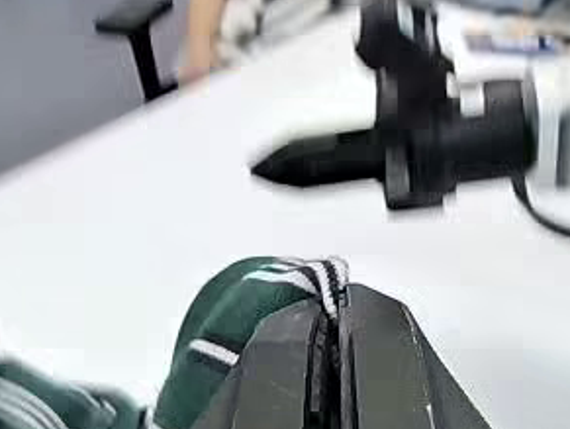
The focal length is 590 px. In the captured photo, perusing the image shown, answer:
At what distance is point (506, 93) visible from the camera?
0.938ft

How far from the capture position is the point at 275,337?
7.7cm

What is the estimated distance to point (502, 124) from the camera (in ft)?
0.92

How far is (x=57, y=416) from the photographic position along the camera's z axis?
27.7cm

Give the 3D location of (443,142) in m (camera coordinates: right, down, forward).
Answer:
(0.076, -0.034, 0.287)

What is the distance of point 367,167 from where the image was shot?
302 mm

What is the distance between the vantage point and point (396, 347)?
72 millimetres

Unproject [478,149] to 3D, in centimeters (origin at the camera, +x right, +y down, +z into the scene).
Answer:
(9.2, -3.0, 28.5)

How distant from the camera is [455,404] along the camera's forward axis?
0.211 ft

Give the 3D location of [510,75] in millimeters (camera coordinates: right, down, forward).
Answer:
(108, -66, 293)

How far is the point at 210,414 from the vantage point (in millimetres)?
66

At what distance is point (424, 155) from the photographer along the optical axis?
0.29m

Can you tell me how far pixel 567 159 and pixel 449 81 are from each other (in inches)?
2.64
